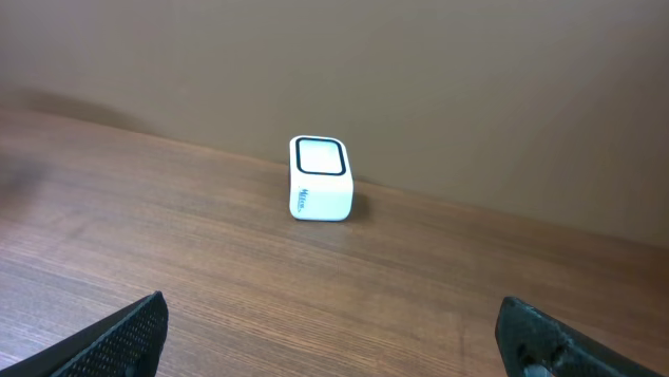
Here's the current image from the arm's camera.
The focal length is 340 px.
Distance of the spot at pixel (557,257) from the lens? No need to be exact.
0.49 m

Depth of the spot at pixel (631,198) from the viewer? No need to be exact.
0.55 m

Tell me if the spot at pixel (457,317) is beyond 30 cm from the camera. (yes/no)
yes

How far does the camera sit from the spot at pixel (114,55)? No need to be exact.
0.65 m

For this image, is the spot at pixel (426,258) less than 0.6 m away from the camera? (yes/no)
yes

